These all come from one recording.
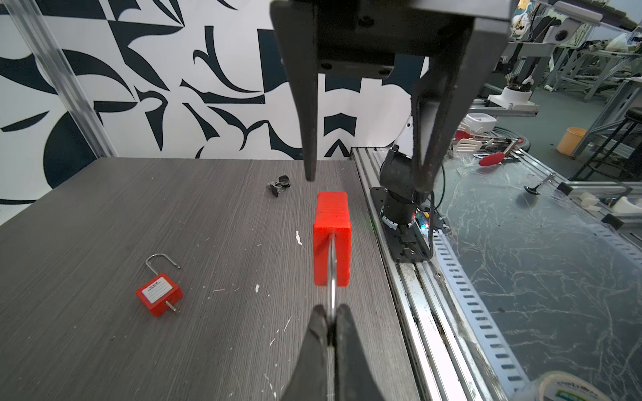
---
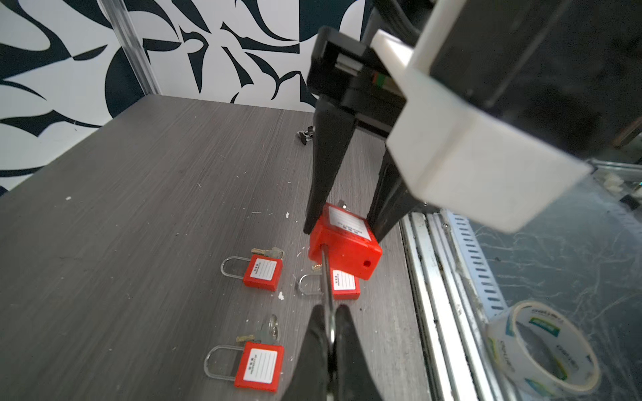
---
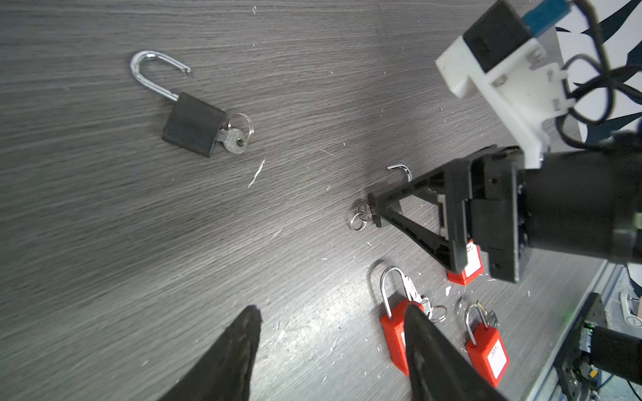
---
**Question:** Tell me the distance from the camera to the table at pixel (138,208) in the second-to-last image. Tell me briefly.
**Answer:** 39.8 cm.

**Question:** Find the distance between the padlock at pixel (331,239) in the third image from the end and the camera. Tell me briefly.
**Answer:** Its depth is about 11.2 cm.

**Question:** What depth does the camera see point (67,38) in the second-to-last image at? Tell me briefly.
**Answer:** That's 49.9 cm.

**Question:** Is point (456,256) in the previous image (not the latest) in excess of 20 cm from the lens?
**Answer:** Yes

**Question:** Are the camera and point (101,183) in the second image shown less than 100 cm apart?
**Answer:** Yes

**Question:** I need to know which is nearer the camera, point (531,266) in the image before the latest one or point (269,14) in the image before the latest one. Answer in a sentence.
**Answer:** Point (531,266) in the image before the latest one is closer to the camera.

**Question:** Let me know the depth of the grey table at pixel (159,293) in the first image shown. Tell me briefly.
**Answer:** Looks like 31.4 cm.

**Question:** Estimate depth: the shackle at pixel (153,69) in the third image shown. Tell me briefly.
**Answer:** It's about 14.7 cm away.

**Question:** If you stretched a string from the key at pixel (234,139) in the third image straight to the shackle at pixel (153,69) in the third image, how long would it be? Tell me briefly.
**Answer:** Around 6.4 cm, point to point.

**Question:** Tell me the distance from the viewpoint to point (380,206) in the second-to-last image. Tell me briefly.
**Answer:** Its depth is about 15.8 cm.

